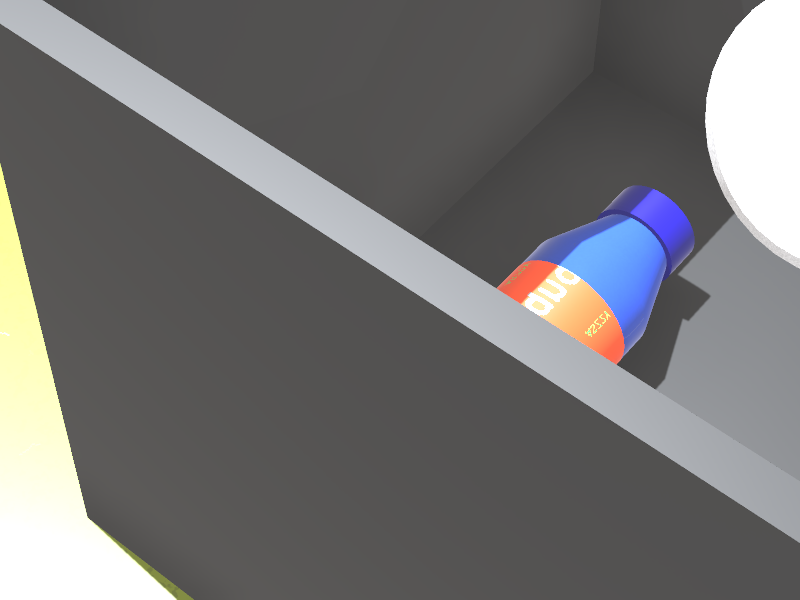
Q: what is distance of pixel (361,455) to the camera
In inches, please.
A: 17
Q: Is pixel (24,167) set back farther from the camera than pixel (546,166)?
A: No.
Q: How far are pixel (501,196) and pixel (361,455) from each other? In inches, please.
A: 10
